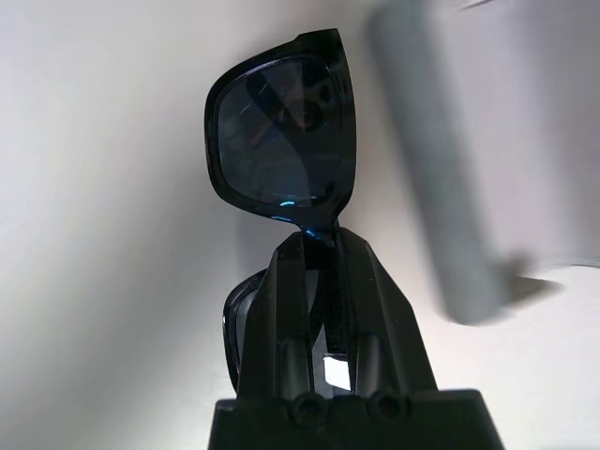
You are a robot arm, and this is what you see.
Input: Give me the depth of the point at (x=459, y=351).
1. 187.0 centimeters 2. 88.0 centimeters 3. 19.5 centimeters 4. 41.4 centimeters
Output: 3
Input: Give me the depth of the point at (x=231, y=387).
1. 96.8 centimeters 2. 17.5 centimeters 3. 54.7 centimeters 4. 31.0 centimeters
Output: 2
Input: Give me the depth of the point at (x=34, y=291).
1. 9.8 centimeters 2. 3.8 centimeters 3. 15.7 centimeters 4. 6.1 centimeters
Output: 3
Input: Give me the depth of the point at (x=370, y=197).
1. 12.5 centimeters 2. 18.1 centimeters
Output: 2
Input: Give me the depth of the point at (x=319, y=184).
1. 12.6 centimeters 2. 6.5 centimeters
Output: 1
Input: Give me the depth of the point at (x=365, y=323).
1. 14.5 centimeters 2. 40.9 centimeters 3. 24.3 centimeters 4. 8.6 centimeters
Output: 4
